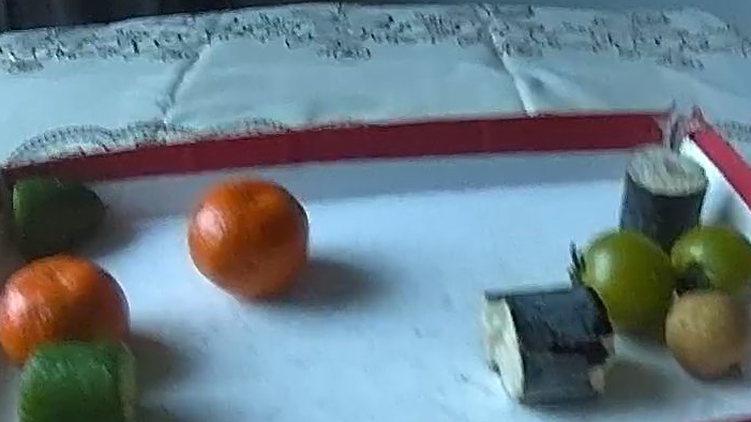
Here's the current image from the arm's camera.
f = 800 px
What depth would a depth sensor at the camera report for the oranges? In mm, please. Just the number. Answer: 268
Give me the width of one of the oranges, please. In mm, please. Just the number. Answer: 43
